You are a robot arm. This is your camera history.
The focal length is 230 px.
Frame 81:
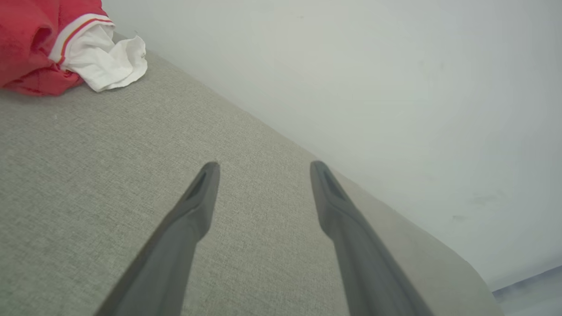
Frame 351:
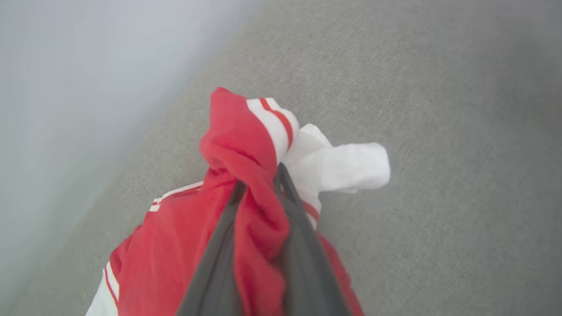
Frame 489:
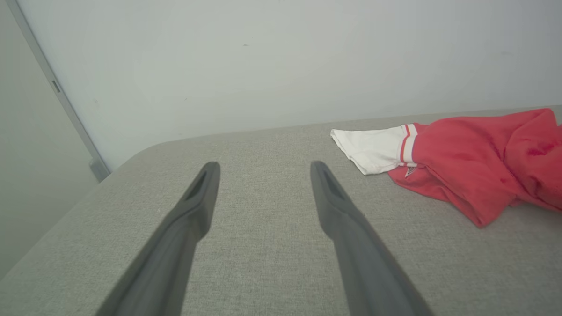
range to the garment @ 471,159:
258 mm
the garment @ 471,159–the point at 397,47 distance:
425 mm
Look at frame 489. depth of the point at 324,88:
631 mm
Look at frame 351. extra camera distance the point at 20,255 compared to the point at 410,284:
175 mm
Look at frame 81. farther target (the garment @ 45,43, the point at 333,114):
the point at 333,114
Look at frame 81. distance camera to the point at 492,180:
681 mm
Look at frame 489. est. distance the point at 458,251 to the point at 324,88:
511 mm
